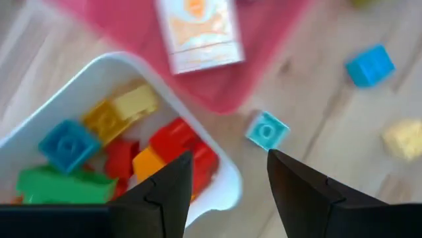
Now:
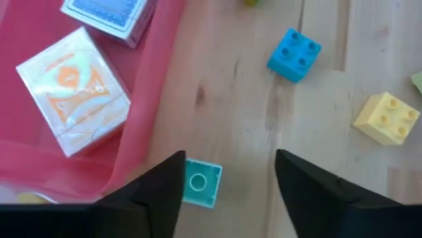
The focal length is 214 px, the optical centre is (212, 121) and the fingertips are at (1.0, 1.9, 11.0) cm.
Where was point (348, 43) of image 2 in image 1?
[411, 73]
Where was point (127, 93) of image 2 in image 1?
[240, 44]
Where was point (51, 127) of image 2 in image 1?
[170, 43]
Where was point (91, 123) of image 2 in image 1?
[202, 54]
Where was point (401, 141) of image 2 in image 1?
[411, 157]
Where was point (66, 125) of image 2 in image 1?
[182, 47]
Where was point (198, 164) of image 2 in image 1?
[272, 119]
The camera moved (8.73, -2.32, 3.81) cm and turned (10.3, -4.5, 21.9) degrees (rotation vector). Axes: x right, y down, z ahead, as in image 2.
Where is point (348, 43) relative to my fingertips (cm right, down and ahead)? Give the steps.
Same point in image 1: (411, 73)
Lens distortion: small
Corrected for the turn = (411, 73) rotated by (-10.3, 4.5, -21.9) degrees = (405, 35)
Shift in x = 405 − 348 = 57 px
Pixels from centre = 405 − 212 = 193 px
Depth = (focal length × move right − pixels from centre × move ahead) ÷ shift = (214 × 8.73 − 193 × 3.81) ÷ 57 = (1868.22 − 735.33) ÷ 57 = 1132.89 ÷ 57 = 19.9 cm
Right of the camera = (x − centre x) × depth ÷ focal length = (348 − 212) × 19.9 ÷ 214 = 12.6 cm
Down from the camera = (y − centre y) × depth ÷ focal length = (43 − 121) × 19.9 ÷ 214 = -7.3 cm
From the fingertips = (right, down, depth) − fingertips = (12.6, -7.3, 19.9) − (1.0, 1.9, 11.0) = (11.6, -9.2, 8.9) cm
Between the fingers? no
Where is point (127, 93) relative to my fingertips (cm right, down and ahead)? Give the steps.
Same point in image 1: (240, 44)
Lens distortion: small
Corrected for the turn = (240, 44) rotated by (-10.3, 4.5, -21.9) degrees = (233, 76)
Shift in x = 233 − 127 = 106 px
Pixels from centre = 233 − 212 = 21 px
Depth = (focal length × move right − pixels from centre × move ahead) ÷ shift = (214 × 8.73 − 21 × 3.81) ÷ 106 = (1868.22 − 80.01) ÷ 106 = 1788.21 ÷ 106 = 16.9 cm
Right of the camera = (x − centre x) × depth ÷ focal length = (127 − 212) × 16.9 ÷ 214 = -6.7 cm
Down from the camera = (y − centre y) × depth ÷ focal length = (93 − 121) × 16.9 ÷ 214 = -2.2 cm
From the fingertips = (right, down, depth) − fingertips = (-6.7, -2.2, 16.9) − (1.0, 1.9, 11.0) = (-7.7, -4.1, 5.9) cm
Between the fingers? no
